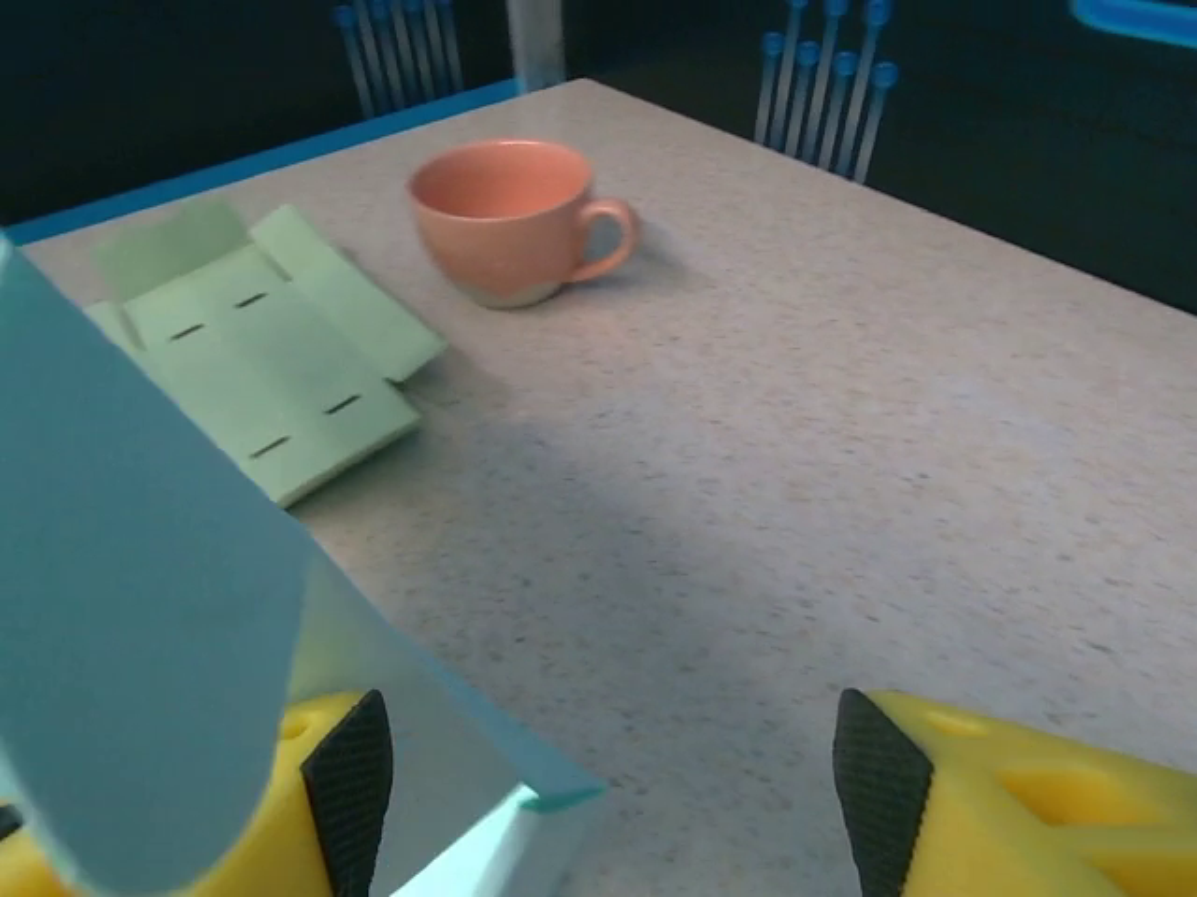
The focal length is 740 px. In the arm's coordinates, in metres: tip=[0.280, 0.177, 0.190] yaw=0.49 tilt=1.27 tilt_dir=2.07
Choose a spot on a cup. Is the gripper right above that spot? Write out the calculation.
Cup: at (496, 232)
Spot straight below the gripper: below the picture
Offset right in the picture: about -0.065 m
Offset up in the picture: about 0.351 m
Picture right, in the arm's axes = (cos(yaw), sin(yaw)) = (cos(0.49), sin(0.49)) = (0.882, 0.471)
Picture up, in the arm's axes = (-sin(yaw), cos(yaw)) = (-0.471, 0.882)
Move = offset right * picture right + offset up * picture up = -0.065 * (0.882, 0.471) + 0.351 * (-0.471, 0.882) = (-0.223, 0.279) m
New position = tip + move = (0.280, 0.177) + (-0.223, 0.279) = (0.057, 0.456) m
Distance to move = sqrt((-0.223)^2 + 0.279^2) = 0.357 m
Lined up (within 0.02 m)? 0.357 >= 0.02, so no
